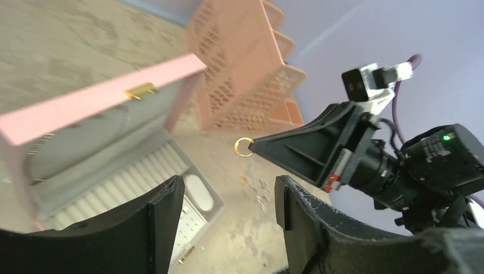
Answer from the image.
Query: Please say whether the box lid near 66,138 lies to the right of the robot's hand. Return a boolean.
Result: False
Query: How far does the hand need to go straight ahead to be even with the box lid near 66,138?
Result: Approx. 0.084 m
